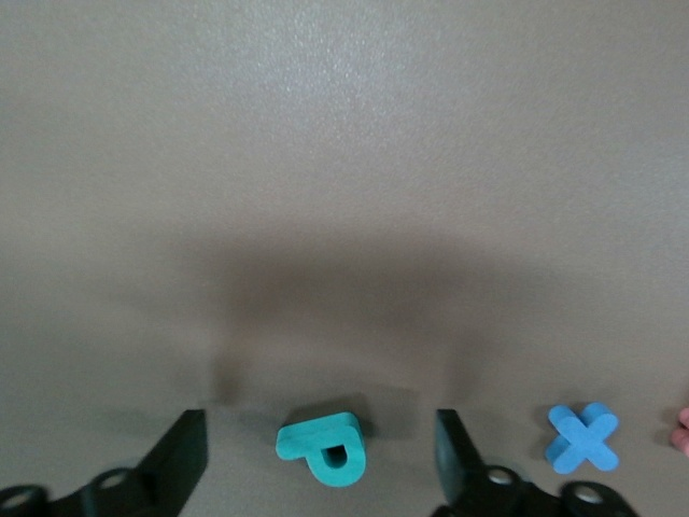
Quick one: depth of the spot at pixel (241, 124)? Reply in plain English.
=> From the viewpoint of this photo, the spot at pixel (241, 124) is 0.135m away.
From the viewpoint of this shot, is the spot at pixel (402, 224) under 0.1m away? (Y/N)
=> N.
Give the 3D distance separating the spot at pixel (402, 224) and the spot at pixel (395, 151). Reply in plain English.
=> The straight-line distance between the spot at pixel (402, 224) and the spot at pixel (395, 151) is 0.024m.
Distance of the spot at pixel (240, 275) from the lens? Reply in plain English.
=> The distance between the camera and the spot at pixel (240, 275) comes out to 0.145m.
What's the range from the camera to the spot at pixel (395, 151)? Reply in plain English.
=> The distance from the camera to the spot at pixel (395, 151) is 0.137m.
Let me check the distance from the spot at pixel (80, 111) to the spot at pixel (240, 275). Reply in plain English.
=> The segment joining the spot at pixel (80, 111) and the spot at pixel (240, 275) has a length of 0.073m.
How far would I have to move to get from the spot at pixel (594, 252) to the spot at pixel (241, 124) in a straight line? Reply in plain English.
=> Going straight from the spot at pixel (594, 252) to the spot at pixel (241, 124) covers 0.128m.
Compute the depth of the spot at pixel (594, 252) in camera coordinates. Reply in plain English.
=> The distance from the camera to the spot at pixel (594, 252) is 0.144m.
